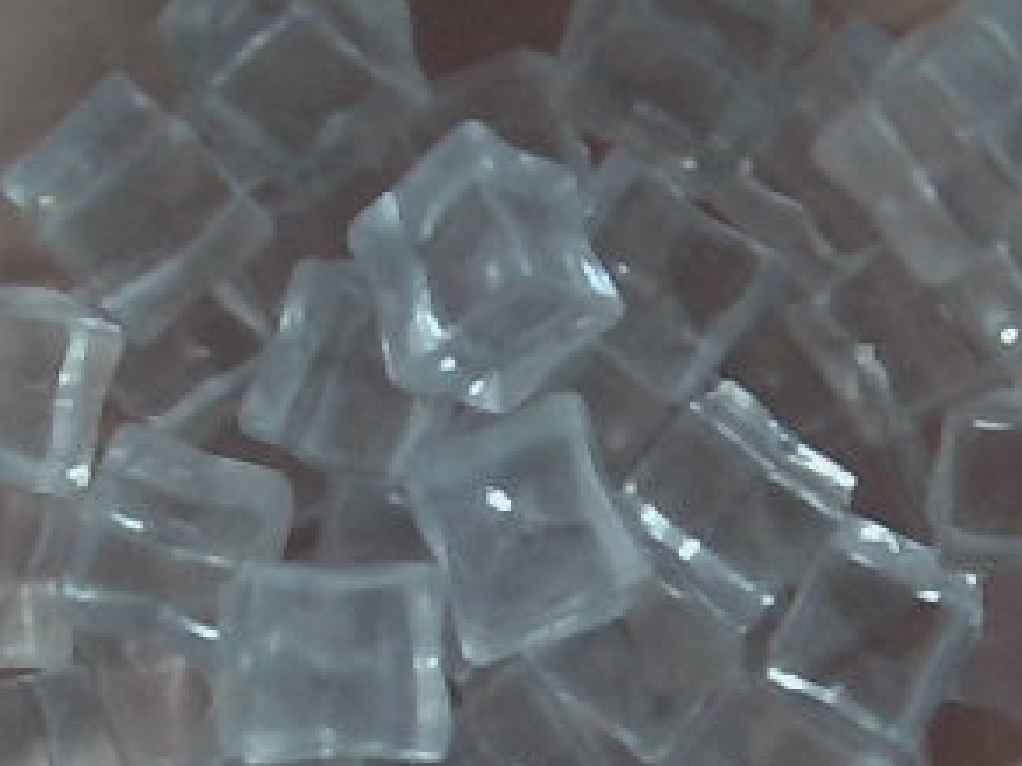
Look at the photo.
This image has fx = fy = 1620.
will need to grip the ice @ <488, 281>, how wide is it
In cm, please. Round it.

3 cm

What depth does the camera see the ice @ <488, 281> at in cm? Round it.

19 cm

